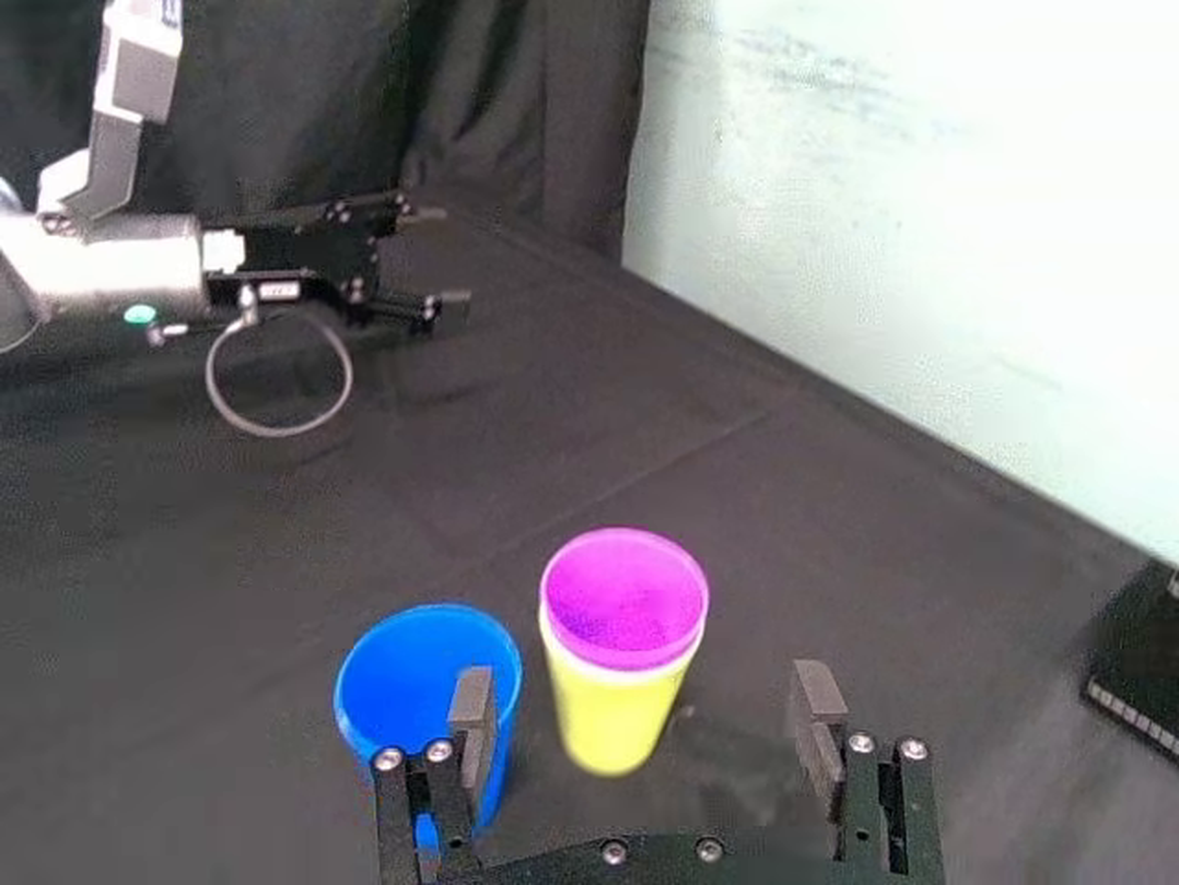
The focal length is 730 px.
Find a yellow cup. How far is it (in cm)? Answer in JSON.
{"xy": [612, 710], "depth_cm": 27.4}
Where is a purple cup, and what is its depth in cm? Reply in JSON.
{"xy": [623, 590], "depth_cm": 31.3}
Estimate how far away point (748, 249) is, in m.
0.96
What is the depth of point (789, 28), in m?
0.80
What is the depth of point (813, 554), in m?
0.43
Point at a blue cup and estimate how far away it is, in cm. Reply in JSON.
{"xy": [398, 673], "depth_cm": 28.5}
